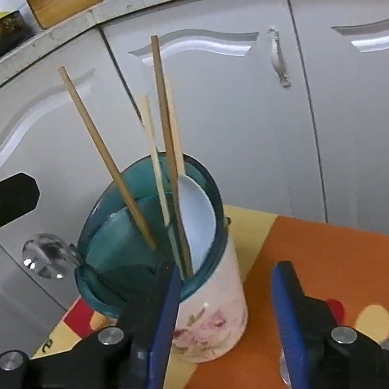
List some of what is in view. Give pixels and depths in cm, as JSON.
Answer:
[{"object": "white spoon", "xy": [197, 218], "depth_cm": 23.9}, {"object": "white floral utensil holder", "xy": [217, 307], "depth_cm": 22.0}]

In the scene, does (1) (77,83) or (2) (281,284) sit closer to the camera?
(2) (281,284)

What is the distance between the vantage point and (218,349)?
0.260 meters

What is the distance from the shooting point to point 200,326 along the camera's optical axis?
0.723 feet

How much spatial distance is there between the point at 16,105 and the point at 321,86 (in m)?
0.573

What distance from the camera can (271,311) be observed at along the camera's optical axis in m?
0.290

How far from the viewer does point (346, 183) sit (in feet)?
2.081

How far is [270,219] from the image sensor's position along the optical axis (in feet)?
1.222

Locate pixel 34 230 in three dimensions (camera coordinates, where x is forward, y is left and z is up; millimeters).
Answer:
(670, 344, -79)

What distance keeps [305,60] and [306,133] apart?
15.1 cm

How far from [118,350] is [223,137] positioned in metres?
0.693

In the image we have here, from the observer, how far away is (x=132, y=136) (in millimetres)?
852

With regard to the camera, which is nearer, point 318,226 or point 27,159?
point 318,226

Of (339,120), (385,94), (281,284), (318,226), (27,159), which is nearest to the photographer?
(281,284)

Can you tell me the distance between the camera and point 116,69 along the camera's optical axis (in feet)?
2.516

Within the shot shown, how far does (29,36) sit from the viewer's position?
87.7 centimetres

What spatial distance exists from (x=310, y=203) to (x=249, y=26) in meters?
0.411

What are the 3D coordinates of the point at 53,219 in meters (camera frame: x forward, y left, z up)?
(0.705, 0.313, -0.056)
